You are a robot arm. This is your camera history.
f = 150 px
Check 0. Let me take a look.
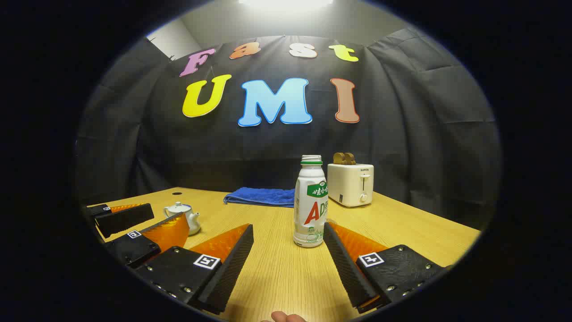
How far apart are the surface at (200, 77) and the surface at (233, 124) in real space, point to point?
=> 20.4 inches
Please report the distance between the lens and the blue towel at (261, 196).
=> 20.2 inches
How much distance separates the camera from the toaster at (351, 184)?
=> 16.9 inches
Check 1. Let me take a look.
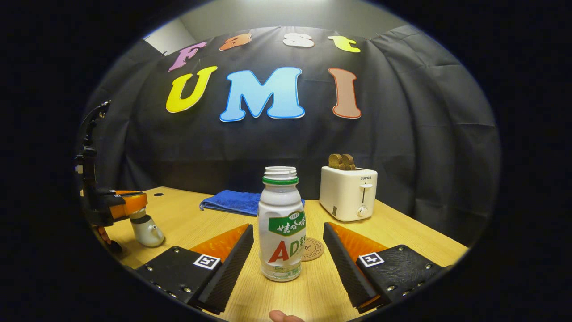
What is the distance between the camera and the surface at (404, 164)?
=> 20.2 inches
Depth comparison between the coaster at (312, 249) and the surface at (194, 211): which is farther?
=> The surface at (194, 211)
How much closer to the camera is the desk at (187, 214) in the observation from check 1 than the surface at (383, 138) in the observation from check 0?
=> 11.5 inches
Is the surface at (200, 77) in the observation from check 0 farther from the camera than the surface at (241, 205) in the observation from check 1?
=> Yep
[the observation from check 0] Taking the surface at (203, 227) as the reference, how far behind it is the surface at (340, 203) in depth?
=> 7.5 inches
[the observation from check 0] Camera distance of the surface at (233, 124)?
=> 24.6 inches
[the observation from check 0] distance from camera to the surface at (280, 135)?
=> 24.9 inches
